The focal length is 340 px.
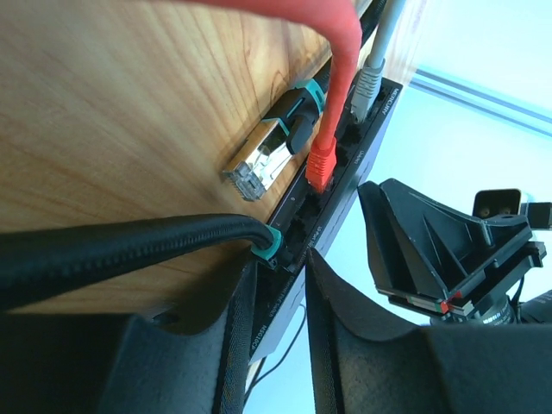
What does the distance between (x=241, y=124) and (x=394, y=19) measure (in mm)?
75

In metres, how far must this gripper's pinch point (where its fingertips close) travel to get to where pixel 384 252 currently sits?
0.115

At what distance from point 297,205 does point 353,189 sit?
53mm

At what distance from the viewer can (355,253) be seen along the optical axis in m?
0.539

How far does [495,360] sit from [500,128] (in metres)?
0.646

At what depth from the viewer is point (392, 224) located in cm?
21.6

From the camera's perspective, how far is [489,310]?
0.727 ft

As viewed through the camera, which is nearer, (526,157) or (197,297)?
(197,297)

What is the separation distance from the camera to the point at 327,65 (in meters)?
0.117

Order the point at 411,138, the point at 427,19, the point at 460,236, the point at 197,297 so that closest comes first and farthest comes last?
1. the point at 197,297
2. the point at 460,236
3. the point at 427,19
4. the point at 411,138

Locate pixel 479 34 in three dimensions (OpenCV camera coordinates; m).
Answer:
(0.273, -0.242, 0.459)

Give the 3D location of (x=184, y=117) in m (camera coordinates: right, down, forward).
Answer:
(-0.019, -0.018, 0.067)

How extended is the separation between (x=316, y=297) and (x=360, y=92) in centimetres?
9.8

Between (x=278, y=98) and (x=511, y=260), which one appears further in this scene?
(x=511, y=260)

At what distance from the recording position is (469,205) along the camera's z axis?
0.537m

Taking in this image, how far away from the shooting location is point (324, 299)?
8.7 cm

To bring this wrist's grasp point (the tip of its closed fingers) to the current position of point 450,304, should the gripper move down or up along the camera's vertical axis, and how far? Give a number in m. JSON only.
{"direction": "down", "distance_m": 0.039}

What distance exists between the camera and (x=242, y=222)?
99 millimetres

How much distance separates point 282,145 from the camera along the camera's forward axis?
94 mm

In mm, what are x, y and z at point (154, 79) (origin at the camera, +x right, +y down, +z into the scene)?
(-21, -22, 55)

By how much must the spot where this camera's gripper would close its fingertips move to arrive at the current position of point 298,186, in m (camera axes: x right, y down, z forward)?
(0.009, -0.031, 0.012)

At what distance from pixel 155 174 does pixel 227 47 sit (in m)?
0.030

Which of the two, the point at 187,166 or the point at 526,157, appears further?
the point at 526,157

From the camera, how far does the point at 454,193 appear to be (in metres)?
0.545

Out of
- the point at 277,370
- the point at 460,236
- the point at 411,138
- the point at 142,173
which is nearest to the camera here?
the point at 142,173

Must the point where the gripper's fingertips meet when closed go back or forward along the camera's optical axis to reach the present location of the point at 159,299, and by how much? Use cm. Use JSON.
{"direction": "back", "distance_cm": 5.5}

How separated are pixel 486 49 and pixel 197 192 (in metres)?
0.548
